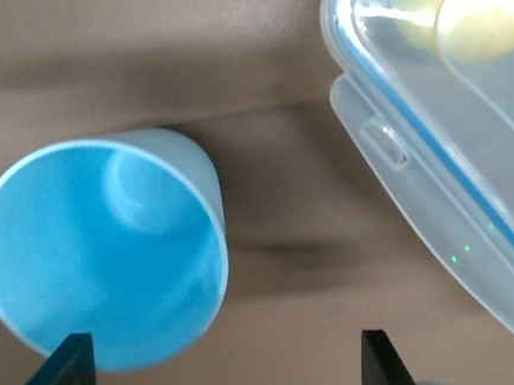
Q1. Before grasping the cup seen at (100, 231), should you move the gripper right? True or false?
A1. False

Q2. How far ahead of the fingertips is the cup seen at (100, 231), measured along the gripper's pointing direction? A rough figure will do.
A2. 5cm in the pointing direction.

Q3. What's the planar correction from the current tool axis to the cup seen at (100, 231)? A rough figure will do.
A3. Shift 6cm to the left and 3cm up.

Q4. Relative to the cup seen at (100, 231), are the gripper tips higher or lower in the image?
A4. The gripper tips are lower in the image.

